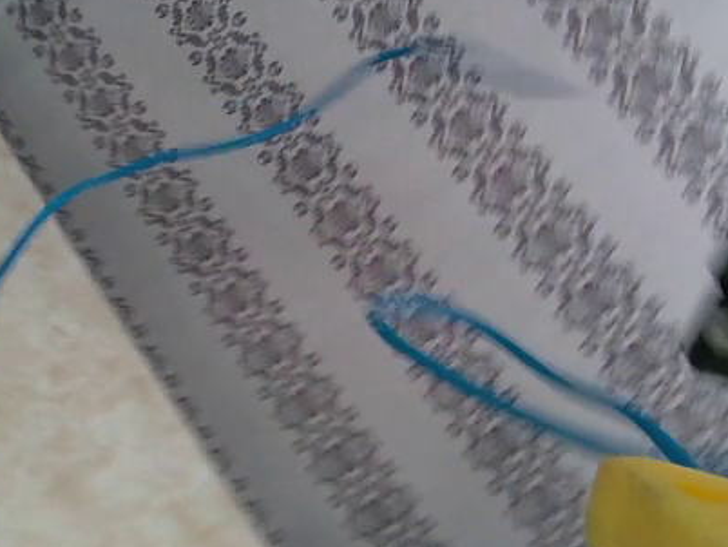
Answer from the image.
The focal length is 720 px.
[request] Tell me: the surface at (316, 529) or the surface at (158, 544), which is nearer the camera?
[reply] Should be the surface at (158, 544).
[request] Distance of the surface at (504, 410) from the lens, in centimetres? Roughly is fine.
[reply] Estimated at 64 centimeters.
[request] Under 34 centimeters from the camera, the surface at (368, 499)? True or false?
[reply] false
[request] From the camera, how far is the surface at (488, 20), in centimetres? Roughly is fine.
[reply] It's 60 centimeters away.
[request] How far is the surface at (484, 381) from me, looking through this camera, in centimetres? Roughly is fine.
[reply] Somewhere near 64 centimeters.
